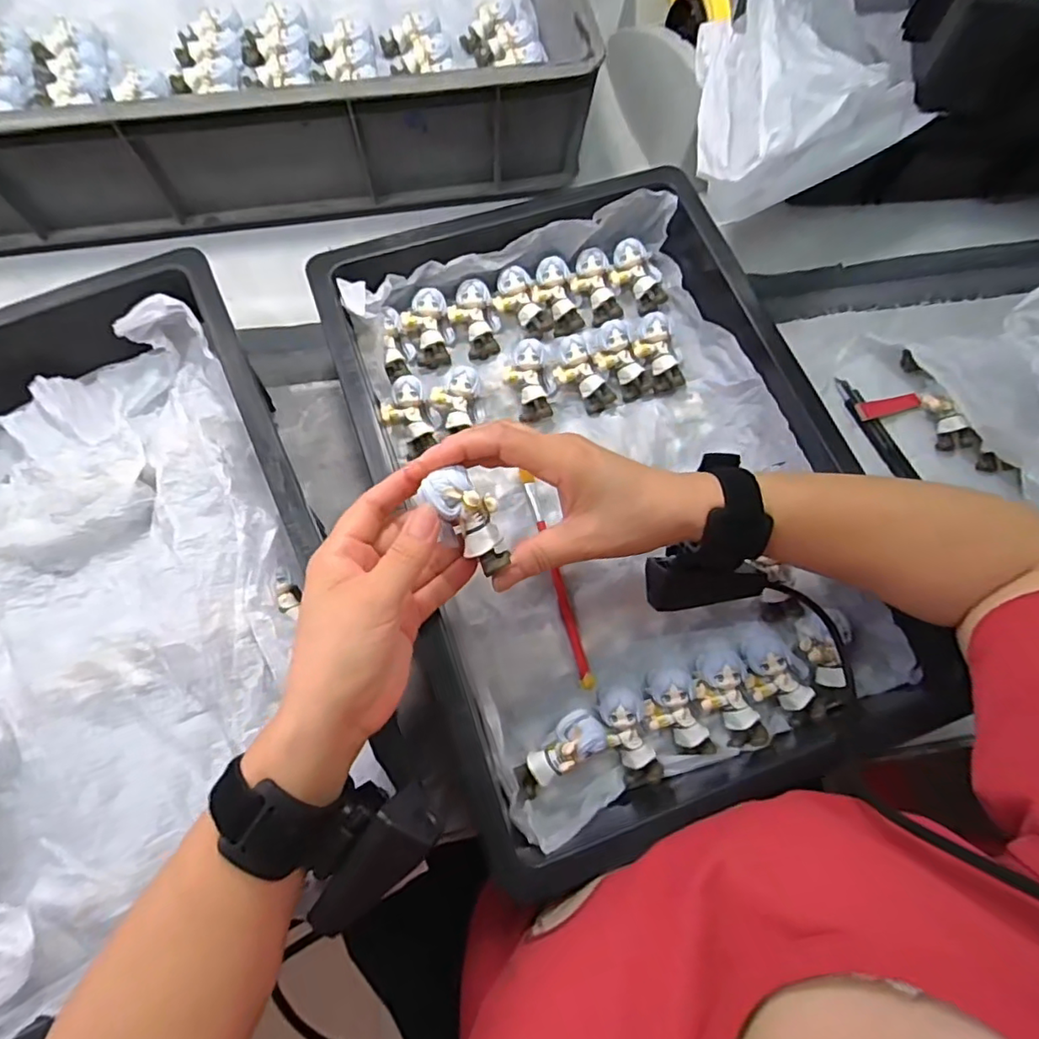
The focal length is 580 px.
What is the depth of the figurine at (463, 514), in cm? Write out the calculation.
Edge pixels: (431, 473), (508, 565)
Physical size ≈ 6.2 cm
Apparent size = √((508 − 431)² + (565 − 473)²) = 120 px
Depth = focal length × physical size ÷ apparent size = 580 × 6.2 ÷ 120 = 30.0 cm
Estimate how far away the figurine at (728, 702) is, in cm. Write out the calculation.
Edge pixels: (708, 647), (746, 750)
Physical size ≈ 7.1 cm
Apparent size = √((746 − 708)² + (750 − 647)²) = 110 px
Depth = focal length × physical size ÷ apparent size = 580 × 7.1 ÷ 110 = 37.4 cm
